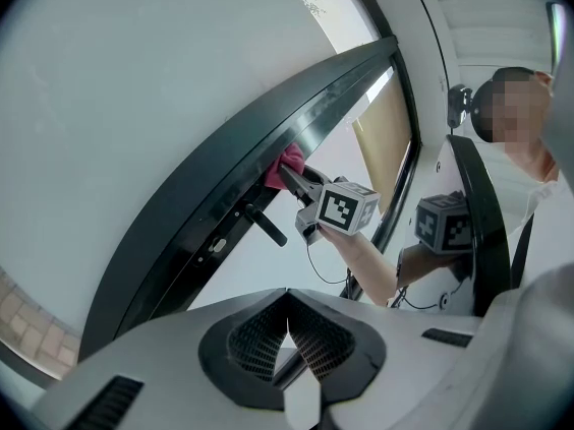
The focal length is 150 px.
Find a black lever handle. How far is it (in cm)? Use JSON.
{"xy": [253, 213], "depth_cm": 28.2}
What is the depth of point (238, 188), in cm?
26.8
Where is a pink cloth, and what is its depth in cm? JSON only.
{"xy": [292, 158], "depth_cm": 30.2}
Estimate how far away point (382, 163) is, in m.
0.82
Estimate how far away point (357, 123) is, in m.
0.58
